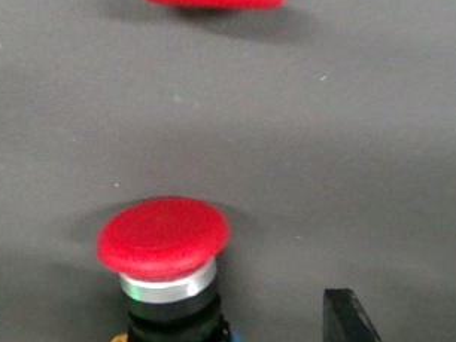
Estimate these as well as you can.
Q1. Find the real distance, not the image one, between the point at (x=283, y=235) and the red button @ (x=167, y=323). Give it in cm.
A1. 4.8

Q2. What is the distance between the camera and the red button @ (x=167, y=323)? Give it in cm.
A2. 17.3

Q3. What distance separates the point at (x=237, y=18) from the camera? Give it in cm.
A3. 17.0

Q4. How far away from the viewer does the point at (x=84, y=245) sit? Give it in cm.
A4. 19.4

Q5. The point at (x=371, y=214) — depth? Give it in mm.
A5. 194

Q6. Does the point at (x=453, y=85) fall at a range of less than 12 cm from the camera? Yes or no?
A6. No.

